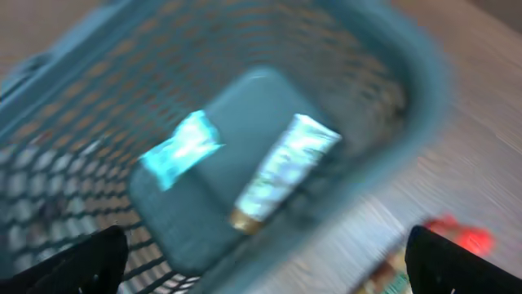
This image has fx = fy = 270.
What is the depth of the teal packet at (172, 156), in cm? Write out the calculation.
Real size ≈ 14.3 cm
Endpoints: (150, 174), (212, 124)
Apparent size = sqrt((212 - 150)^2 + (174 - 124)^2) = 80 px
Distance = focal length * real size / apparent size = 270 * 14.3 / 80 = 48.3 cm
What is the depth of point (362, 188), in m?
0.185
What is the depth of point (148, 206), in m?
0.472
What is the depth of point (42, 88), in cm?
27.1
